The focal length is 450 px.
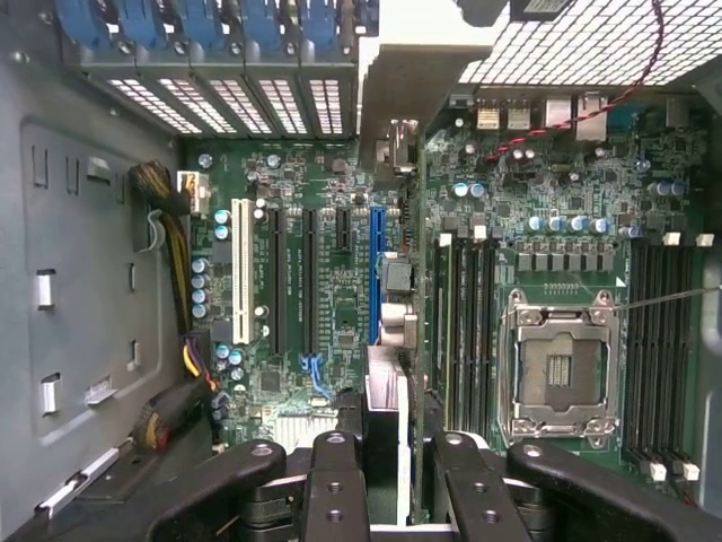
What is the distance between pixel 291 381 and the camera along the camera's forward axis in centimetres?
27.9

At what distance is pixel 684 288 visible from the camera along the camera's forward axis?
277 mm

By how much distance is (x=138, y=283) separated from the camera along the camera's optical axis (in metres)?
0.23

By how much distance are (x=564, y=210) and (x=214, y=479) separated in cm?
25.5

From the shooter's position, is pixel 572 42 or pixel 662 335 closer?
pixel 572 42

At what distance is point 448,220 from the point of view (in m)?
0.27

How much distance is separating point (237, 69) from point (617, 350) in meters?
0.27

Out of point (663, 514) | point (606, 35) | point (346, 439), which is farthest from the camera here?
point (606, 35)

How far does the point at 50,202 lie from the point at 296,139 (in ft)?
0.48

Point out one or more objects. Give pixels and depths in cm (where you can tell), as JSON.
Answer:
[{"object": "gpu", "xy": [394, 328]}, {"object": "CPU socket", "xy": [558, 366], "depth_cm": 27.8}]

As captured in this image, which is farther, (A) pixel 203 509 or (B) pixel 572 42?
(B) pixel 572 42

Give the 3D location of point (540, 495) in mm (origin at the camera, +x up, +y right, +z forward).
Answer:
(-49, 41, 99)

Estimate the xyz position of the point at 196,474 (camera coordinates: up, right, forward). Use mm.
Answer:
(-42, -35, 93)

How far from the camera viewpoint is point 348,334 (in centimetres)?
27.7

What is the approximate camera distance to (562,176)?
27.3 cm

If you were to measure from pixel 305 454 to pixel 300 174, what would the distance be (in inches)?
7.61

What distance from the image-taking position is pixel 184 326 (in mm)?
271

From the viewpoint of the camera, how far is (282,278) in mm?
271
